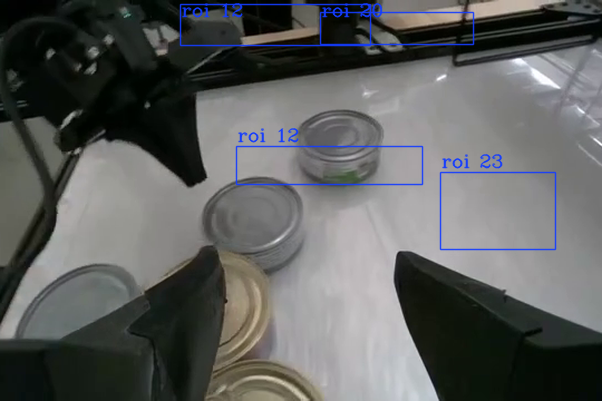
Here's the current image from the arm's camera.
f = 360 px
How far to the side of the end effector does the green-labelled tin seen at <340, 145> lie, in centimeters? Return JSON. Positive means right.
{"right_cm": 4.9}
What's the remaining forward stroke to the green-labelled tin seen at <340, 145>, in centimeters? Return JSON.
{"estimate_cm": 25.9}
